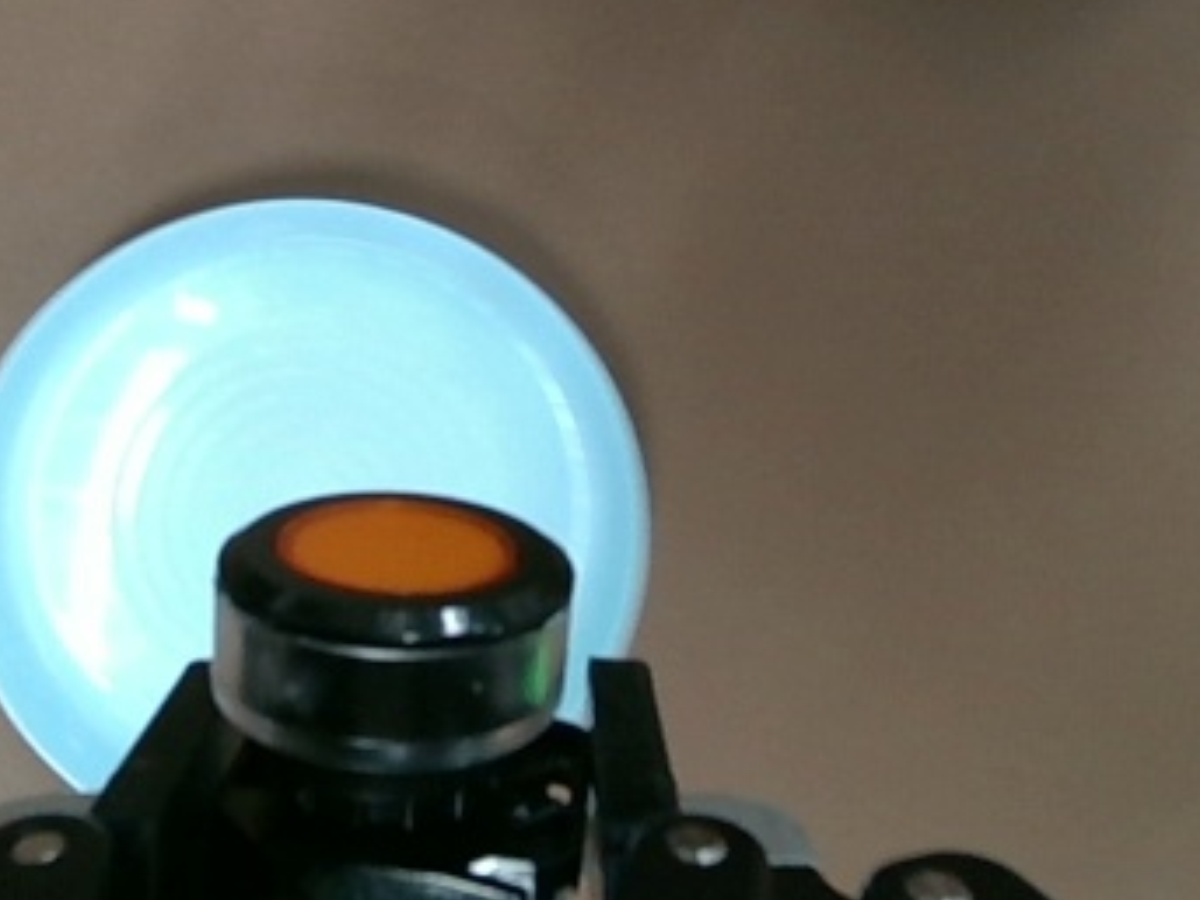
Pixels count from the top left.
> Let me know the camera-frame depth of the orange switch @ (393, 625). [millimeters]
Approximately 124 mm
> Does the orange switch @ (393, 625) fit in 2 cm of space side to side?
No
